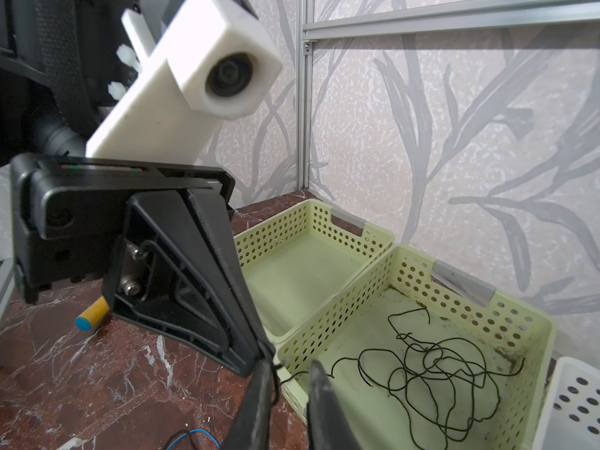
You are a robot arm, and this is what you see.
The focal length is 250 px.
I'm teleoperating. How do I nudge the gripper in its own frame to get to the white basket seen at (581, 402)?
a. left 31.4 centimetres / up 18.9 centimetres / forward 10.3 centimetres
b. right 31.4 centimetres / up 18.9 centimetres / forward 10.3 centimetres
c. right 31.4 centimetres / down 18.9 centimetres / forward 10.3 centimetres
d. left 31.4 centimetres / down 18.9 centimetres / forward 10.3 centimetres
c
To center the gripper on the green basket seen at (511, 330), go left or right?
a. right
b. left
a
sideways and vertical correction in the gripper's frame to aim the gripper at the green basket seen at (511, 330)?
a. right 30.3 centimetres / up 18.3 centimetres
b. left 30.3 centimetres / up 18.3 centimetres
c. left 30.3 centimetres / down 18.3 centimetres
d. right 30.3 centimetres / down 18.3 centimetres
d
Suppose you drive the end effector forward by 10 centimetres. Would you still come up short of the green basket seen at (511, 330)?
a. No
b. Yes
b
